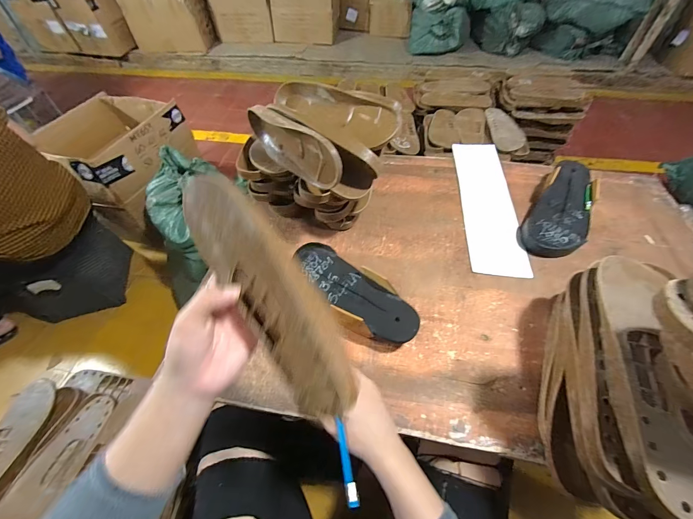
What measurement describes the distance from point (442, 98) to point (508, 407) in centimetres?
113.7

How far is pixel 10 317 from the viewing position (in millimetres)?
1034

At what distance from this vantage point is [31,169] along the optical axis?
90.7cm

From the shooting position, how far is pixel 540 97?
110.7 cm

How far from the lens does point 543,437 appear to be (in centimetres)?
34.9

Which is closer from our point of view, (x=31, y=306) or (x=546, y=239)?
(x=546, y=239)

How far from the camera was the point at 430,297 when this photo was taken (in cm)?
49.3

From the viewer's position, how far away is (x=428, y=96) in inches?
46.49

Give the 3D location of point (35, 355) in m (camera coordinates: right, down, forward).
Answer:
(-1.069, 0.332, 1.023)

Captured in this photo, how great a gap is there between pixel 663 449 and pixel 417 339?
259mm

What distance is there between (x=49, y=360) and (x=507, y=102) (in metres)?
1.924

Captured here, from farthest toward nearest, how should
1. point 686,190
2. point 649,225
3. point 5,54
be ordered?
1. point 5,54
2. point 686,190
3. point 649,225

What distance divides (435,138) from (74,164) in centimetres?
122.5

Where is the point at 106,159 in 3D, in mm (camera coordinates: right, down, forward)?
(-853, -356, 1056)

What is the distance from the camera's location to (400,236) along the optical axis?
0.580 meters

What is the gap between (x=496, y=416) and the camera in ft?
1.282

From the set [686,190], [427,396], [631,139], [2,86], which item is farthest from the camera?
[631,139]

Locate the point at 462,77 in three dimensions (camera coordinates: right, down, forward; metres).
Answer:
(0.486, -0.763, 1.248)

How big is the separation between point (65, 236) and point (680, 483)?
53.75 inches

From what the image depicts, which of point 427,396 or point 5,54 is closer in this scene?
point 427,396

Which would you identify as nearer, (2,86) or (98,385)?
(98,385)

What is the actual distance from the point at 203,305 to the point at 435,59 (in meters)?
2.792

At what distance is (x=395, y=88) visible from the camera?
1293mm
